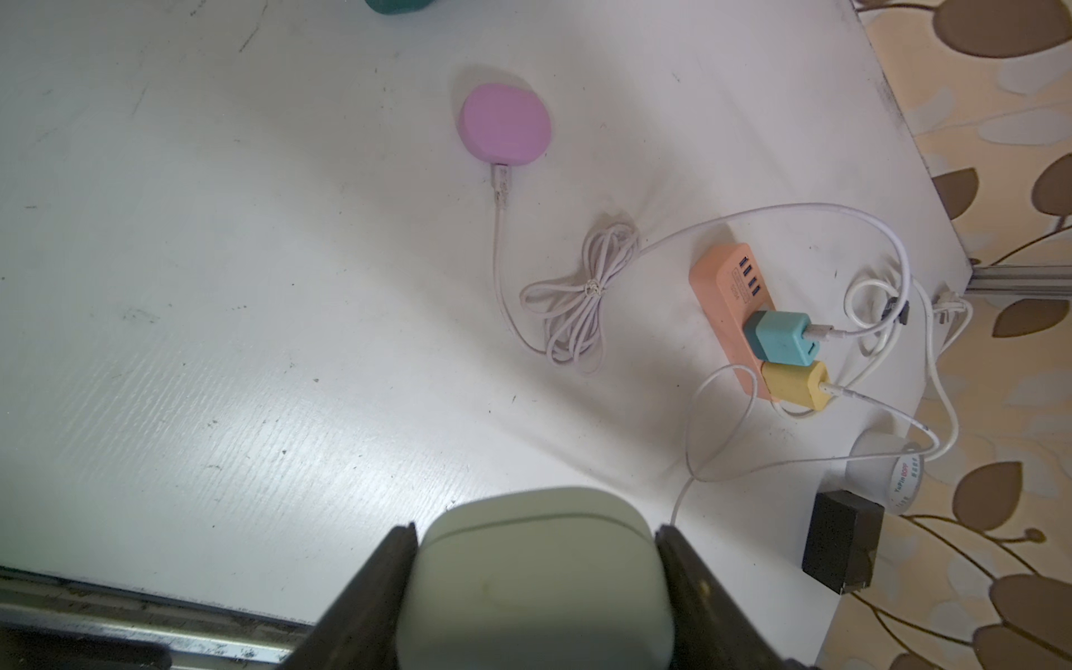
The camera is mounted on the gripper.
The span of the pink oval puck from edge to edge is 6 centimetres.
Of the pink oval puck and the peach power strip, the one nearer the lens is the pink oval puck.
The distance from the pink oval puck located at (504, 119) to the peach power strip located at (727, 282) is 23 centimetres.
